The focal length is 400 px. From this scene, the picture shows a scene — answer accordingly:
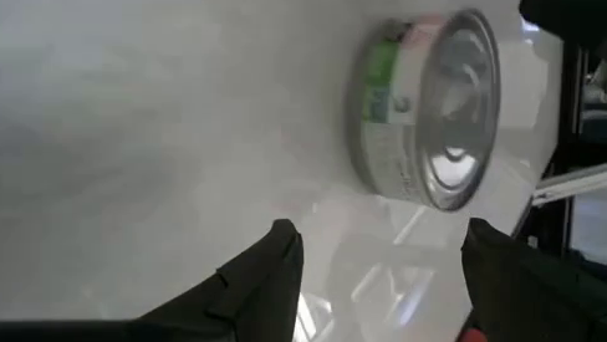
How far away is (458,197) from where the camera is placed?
17.4 cm

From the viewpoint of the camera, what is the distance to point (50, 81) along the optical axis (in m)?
0.089

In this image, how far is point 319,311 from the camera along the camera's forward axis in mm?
173

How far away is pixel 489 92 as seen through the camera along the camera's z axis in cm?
18.1

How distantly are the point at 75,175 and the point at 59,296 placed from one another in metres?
0.028

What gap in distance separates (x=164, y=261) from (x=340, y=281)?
0.294 ft

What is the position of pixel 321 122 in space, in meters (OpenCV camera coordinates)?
(0.007, -0.019, 0.155)

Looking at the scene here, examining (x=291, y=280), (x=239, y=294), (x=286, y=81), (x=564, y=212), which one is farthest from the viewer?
(x=564, y=212)

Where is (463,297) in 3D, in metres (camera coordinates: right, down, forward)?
(0.131, 0.104, 0.317)

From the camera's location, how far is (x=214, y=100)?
119mm

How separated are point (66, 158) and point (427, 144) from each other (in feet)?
0.369

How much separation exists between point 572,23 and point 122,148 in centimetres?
17.8

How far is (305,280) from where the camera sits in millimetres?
162

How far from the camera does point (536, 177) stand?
44.9cm

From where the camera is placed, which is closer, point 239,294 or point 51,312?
point 239,294

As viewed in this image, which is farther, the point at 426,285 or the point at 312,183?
the point at 426,285

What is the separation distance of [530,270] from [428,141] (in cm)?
8.4

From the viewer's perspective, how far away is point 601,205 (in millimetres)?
2346

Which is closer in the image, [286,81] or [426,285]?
[286,81]

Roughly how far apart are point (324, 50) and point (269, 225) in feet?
0.220

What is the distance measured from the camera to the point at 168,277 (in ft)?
0.384

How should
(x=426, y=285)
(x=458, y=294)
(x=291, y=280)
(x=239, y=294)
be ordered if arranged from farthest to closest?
(x=458, y=294)
(x=426, y=285)
(x=291, y=280)
(x=239, y=294)

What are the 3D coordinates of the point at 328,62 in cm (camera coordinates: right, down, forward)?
(1.0, -4.1, 15.3)
